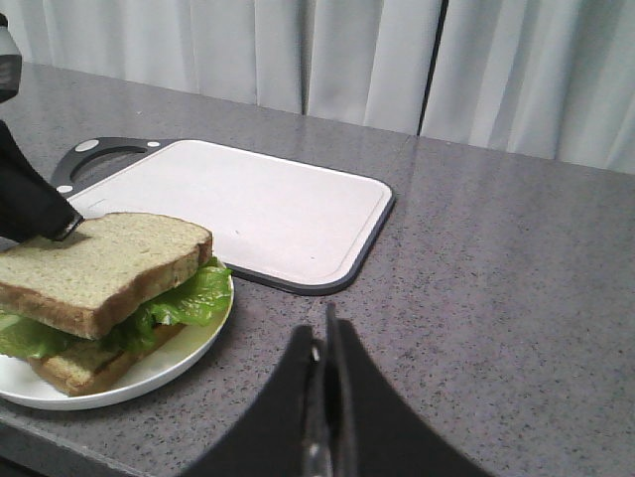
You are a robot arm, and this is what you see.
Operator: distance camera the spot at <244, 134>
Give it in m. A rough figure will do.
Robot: 0.72 metres, roughly.
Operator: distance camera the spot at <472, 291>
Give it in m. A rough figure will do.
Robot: 0.43 metres, roughly.
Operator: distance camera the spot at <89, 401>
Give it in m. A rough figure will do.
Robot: 0.29 metres, roughly.
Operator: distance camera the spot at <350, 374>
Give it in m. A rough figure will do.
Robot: 0.09 metres, roughly.
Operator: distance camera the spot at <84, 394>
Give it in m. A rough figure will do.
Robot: 0.29 metres, roughly.
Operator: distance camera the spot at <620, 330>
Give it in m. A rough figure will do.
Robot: 0.40 metres, roughly.
